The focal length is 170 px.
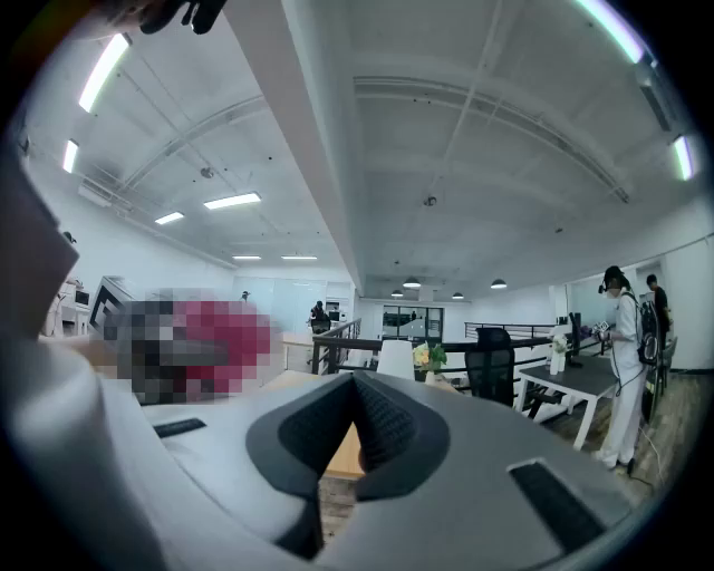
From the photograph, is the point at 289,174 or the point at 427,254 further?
the point at 427,254

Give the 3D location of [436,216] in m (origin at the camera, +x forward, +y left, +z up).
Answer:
(3.301, -1.740, 1.475)

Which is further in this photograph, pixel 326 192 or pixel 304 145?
pixel 326 192

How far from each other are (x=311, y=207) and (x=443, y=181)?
2674 mm

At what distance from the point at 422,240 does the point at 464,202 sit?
1602 mm

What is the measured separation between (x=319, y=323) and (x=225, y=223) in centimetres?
374.0

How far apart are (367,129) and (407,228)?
8.198ft

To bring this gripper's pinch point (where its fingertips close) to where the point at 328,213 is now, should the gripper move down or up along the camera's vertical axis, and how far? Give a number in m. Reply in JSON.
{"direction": "up", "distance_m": 0.728}

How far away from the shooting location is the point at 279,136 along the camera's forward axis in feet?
5.684

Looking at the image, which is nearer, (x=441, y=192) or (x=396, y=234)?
(x=441, y=192)

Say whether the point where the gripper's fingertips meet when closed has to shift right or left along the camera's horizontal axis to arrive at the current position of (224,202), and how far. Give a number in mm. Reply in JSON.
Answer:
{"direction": "left", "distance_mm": 2034}

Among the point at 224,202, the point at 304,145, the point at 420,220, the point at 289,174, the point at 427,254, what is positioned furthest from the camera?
the point at 427,254

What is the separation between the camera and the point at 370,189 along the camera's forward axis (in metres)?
2.804

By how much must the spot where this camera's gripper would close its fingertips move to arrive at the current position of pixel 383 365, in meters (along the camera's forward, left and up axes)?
(0.471, -0.105, -0.240)

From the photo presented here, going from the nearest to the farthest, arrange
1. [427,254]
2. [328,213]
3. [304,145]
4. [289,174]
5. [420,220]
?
[304,145]
[328,213]
[289,174]
[420,220]
[427,254]

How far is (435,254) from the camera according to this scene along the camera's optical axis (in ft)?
16.197

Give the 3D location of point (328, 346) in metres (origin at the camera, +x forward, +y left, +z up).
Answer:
(1.338, 0.228, -0.506)

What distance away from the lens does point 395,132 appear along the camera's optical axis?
169.7 centimetres

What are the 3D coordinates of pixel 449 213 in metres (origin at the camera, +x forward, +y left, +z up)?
(3.140, -1.955, 1.509)

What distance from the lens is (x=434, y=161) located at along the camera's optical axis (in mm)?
2048

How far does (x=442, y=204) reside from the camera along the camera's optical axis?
9.600 feet

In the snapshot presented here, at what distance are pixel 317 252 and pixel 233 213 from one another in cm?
266.8

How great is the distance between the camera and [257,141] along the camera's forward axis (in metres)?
1.741

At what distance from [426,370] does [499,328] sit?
702mm

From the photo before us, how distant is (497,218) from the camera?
9.519 ft

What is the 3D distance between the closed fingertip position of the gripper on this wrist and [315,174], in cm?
127.1

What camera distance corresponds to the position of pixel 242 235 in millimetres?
4534
